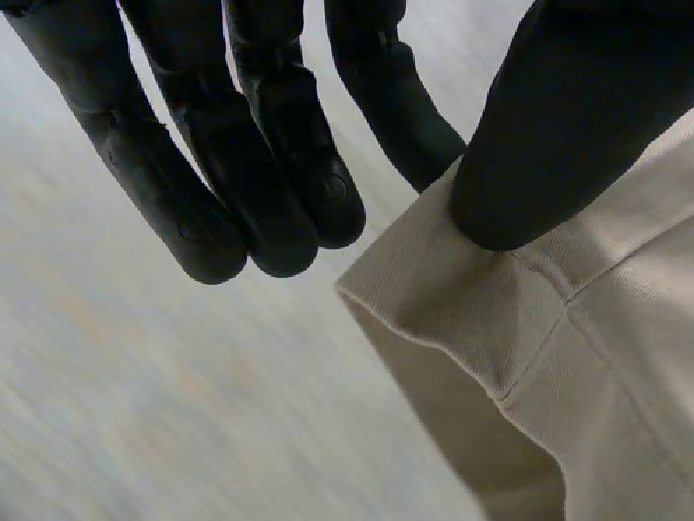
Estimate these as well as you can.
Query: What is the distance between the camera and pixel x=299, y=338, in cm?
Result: 65.6 centimeters
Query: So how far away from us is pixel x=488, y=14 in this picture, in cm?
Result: 77.8 centimeters
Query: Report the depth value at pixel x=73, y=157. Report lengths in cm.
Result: 62.3 centimeters
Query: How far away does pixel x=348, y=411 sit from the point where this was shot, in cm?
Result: 66.4 centimeters
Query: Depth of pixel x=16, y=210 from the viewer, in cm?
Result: 60.3 centimeters
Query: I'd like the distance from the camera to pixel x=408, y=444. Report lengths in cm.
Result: 67.7 centimeters
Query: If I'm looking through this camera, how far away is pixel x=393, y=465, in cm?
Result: 67.1 centimeters
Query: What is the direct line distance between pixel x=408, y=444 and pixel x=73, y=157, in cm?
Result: 52.4 centimeters
